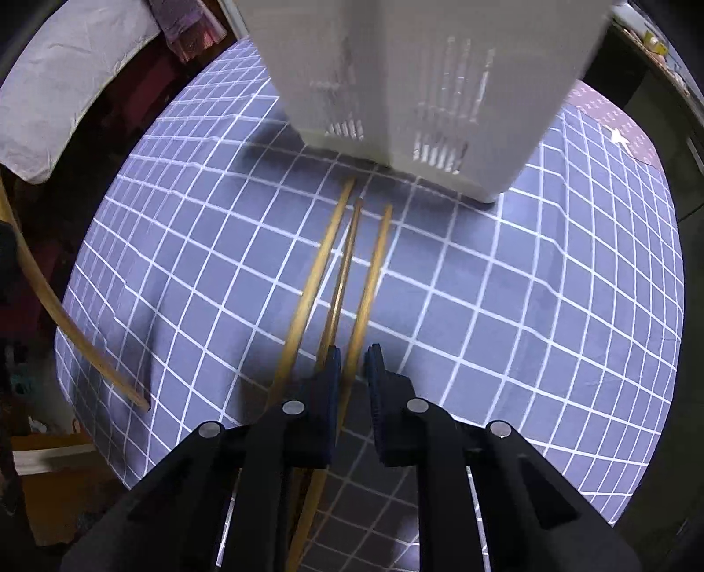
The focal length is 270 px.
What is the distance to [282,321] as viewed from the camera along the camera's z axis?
140 millimetres

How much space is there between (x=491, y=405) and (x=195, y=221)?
21.5 centimetres

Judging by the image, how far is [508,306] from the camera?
0.412 feet

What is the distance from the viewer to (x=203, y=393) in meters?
0.137

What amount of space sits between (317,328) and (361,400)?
0.043m

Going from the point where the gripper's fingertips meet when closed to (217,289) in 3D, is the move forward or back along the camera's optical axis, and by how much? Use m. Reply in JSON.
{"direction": "forward", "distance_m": 0.021}

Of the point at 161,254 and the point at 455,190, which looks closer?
the point at 455,190

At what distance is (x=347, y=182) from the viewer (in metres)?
0.153

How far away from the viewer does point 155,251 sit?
165 mm

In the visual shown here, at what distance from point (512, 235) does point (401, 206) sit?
0.067 m

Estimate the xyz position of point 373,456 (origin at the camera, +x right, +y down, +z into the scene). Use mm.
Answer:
(12, 85, 120)

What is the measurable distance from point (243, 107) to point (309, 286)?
18.1 centimetres

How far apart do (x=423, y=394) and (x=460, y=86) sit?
136mm

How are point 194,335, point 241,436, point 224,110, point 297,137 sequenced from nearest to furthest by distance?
point 241,436, point 194,335, point 297,137, point 224,110

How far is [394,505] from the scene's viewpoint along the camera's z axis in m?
0.111

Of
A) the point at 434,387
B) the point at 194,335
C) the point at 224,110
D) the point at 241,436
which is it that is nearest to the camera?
the point at 241,436

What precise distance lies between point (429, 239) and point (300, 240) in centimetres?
7.1

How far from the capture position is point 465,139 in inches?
3.89

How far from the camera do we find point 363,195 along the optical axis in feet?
0.491

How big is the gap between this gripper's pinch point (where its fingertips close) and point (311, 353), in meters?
0.022

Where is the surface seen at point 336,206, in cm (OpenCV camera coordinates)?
(-0.7, -4.8, 15.0)

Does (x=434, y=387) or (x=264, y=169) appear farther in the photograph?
(x=264, y=169)

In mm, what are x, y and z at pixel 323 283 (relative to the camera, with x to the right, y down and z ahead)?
(-14, -4, 142)

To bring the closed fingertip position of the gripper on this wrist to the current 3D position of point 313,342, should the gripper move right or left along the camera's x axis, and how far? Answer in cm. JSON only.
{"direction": "left", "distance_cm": 1.9}

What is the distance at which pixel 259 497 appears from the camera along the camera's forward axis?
0.147 ft

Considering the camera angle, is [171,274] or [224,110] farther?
[224,110]

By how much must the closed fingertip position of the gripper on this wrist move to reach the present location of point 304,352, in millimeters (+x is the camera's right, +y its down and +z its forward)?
(-24, -5, 6)
